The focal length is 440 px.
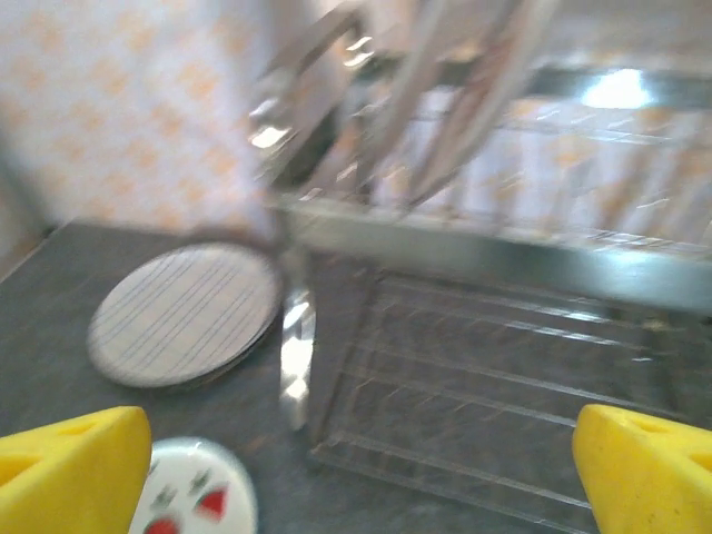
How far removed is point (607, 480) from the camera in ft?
0.27

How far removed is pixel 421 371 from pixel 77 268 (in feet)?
2.02

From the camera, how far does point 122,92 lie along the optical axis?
63.1cm

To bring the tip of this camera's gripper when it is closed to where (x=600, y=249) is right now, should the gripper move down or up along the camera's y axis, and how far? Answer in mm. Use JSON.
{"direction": "up", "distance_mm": 42}

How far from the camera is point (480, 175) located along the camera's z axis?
589mm

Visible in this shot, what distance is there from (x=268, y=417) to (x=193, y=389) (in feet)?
0.37

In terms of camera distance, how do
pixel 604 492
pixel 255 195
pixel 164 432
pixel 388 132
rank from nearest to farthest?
pixel 604 492
pixel 388 132
pixel 164 432
pixel 255 195

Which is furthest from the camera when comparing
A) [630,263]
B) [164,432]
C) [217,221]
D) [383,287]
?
[217,221]

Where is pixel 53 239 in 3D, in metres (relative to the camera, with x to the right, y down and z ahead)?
(-0.575, -0.044, 0.808)

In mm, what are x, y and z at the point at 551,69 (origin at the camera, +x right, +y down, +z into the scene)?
(166, -169, 375)

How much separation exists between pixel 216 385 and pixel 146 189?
0.39m

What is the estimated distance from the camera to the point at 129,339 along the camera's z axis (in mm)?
597

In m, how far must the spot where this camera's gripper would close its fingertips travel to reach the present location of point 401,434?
0.42

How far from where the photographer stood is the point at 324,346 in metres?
0.61

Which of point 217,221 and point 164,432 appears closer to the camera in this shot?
point 164,432

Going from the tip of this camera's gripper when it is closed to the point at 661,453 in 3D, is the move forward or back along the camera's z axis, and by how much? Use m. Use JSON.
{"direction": "back", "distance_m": 0.024}

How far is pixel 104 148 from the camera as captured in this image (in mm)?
712

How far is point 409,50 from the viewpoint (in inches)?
8.85

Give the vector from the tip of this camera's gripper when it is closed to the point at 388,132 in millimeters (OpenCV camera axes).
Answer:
(15, -108, 150)

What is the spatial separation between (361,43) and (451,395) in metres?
0.39

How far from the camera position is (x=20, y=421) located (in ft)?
1.79

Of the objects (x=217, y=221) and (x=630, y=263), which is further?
(x=217, y=221)

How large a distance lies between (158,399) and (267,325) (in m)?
0.17

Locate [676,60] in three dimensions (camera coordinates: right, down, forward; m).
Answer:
(0.327, -0.210, 0.446)

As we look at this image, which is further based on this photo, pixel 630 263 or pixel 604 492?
pixel 630 263

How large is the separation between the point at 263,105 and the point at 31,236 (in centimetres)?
82.9

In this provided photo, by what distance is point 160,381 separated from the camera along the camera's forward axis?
1.791ft
